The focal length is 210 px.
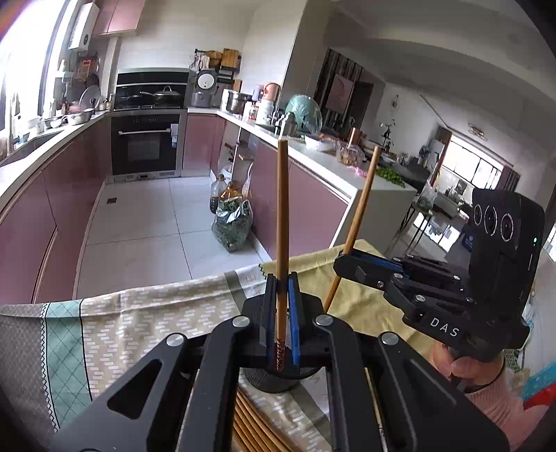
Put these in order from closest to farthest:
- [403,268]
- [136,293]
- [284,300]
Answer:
1. [284,300]
2. [403,268]
3. [136,293]

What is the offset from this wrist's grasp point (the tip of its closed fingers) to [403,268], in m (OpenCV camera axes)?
(0.123, 0.009, 0.054)

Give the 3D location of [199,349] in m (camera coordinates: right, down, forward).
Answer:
(-0.031, 0.047, 0.068)

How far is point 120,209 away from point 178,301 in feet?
5.684

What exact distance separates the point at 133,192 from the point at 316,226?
184.9cm

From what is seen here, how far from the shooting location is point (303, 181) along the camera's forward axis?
969 mm

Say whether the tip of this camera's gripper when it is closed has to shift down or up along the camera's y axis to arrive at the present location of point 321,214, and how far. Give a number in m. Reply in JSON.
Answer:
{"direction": "up", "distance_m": 0.079}

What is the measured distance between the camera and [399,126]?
4211 mm

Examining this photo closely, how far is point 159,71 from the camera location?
1652 mm

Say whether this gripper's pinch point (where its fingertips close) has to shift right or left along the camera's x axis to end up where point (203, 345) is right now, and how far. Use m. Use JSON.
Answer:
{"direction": "left", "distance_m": 0.030}

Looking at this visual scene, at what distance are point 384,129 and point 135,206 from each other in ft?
16.043

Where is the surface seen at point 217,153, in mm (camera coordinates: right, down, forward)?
(-676, -767, 2140)

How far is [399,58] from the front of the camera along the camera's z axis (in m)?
2.208

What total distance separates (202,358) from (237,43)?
3.070 meters

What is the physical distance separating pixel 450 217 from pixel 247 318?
16.785 ft

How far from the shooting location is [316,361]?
0.218 ft

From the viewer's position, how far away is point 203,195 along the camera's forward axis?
2.016 metres

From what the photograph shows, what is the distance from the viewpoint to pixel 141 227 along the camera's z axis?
1.418 metres

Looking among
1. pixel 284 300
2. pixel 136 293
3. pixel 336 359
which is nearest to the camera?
pixel 336 359

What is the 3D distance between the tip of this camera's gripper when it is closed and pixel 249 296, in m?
0.260

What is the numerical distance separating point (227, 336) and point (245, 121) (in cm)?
175.5

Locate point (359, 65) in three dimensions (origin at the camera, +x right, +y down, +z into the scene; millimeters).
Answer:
(1451, -2942, 2943)

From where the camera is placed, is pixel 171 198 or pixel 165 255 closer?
pixel 165 255

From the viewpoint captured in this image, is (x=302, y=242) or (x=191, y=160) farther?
(x=191, y=160)

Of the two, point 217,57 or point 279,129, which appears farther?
point 217,57

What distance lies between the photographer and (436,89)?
263.5 centimetres

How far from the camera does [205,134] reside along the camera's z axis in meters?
2.079
